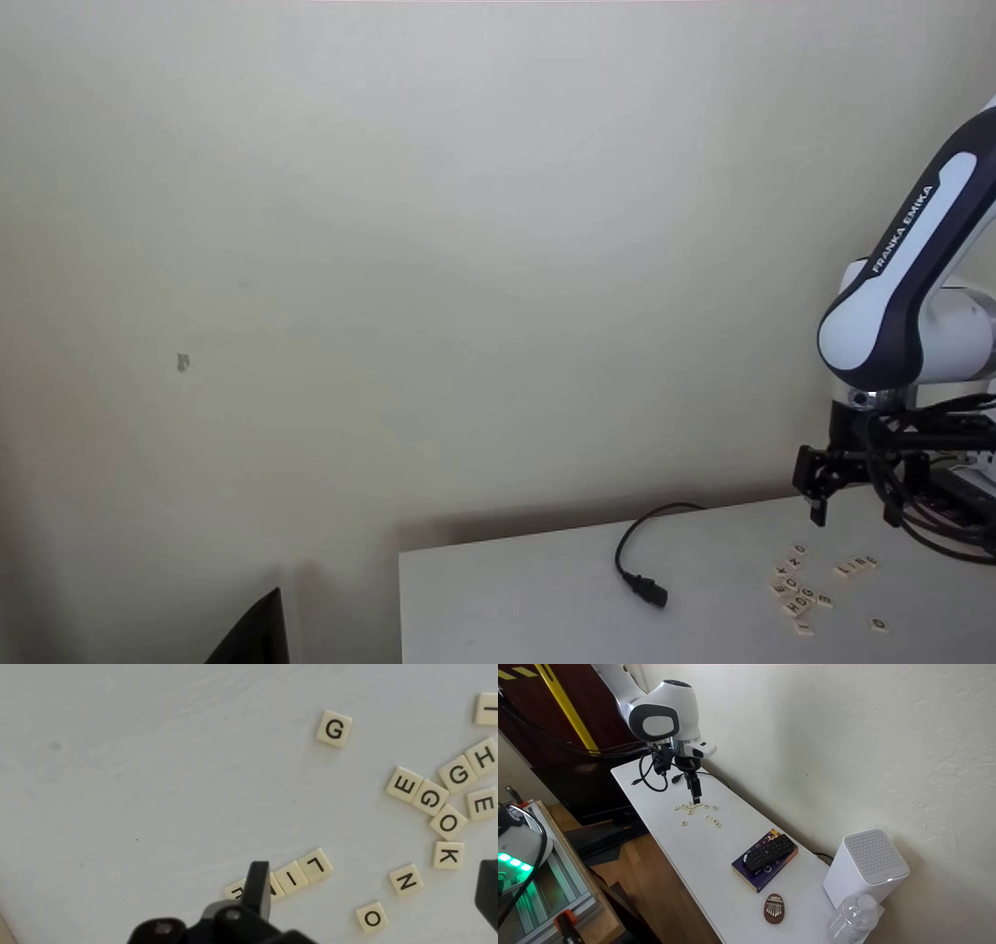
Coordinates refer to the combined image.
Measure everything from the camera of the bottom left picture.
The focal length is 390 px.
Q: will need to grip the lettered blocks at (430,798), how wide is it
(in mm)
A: About 19 mm across.
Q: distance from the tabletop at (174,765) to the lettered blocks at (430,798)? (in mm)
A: I'd say 167 mm.
